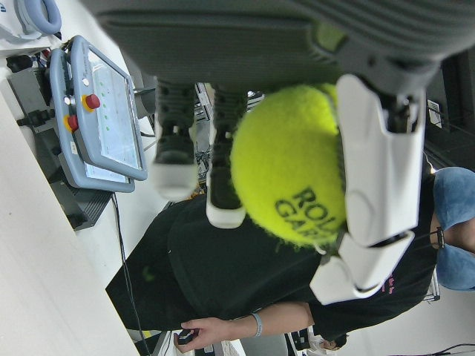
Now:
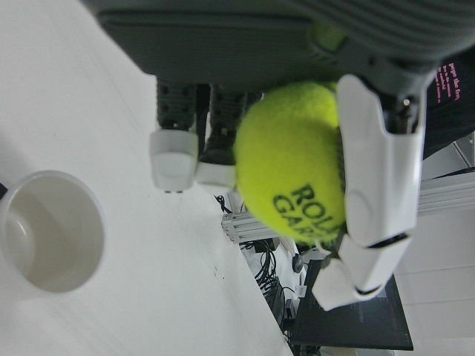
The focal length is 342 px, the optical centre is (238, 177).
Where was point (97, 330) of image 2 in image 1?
out of view
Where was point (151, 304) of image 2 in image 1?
out of view
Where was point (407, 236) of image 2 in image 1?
on the gripper
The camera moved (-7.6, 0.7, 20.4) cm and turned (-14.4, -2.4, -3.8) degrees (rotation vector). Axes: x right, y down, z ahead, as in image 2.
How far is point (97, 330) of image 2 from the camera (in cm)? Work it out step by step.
Same point in image 1: out of view, so can't triangulate
Estimated depth ≈ 39.8 cm
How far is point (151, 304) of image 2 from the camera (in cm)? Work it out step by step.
Same point in image 1: out of view, so can't triangulate
Estimated depth ≈ 49.1 cm
